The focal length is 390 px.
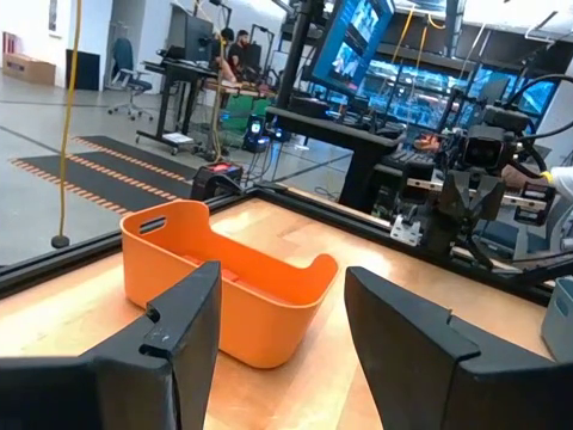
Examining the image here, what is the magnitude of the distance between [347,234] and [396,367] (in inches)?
26.80

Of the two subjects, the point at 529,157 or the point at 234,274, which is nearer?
the point at 234,274

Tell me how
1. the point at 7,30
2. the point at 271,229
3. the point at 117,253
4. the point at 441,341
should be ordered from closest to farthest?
the point at 441,341 → the point at 117,253 → the point at 271,229 → the point at 7,30

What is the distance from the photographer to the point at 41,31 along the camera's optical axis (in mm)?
5121

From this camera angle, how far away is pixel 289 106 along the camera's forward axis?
142.6cm

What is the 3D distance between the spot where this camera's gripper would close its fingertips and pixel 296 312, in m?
0.21

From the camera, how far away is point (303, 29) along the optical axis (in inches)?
53.52

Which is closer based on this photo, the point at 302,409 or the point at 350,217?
the point at 302,409

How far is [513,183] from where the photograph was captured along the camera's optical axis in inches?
21.95

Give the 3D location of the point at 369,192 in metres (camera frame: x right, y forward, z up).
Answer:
(0.278, 1.343, 0.075)

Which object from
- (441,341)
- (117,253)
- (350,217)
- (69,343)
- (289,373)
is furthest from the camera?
(350,217)

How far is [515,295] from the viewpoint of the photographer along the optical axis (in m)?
0.69

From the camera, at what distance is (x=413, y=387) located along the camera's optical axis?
0.07 m

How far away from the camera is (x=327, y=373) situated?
364 millimetres

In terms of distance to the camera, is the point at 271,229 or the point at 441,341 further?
the point at 271,229

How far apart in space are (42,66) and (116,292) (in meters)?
6.28

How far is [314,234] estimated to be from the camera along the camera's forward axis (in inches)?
27.77

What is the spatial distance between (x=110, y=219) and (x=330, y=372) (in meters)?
2.31

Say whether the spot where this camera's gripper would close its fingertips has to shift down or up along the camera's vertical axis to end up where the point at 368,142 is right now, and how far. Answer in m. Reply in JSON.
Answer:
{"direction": "up", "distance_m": 0.257}

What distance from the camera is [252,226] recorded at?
66.0 cm

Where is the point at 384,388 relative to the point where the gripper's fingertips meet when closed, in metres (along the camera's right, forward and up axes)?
(0.021, -0.024, -0.018)

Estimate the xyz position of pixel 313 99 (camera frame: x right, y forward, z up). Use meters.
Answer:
(0.094, 1.412, 0.415)

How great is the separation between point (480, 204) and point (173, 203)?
391 millimetres

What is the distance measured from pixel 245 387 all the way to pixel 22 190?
2710mm

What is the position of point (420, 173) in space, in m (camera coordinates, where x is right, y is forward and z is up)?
(0.196, 0.589, 0.061)

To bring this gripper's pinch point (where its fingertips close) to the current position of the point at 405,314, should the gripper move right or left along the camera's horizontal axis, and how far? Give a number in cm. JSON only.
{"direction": "right", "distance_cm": 2.3}

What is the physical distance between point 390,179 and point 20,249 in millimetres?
1757
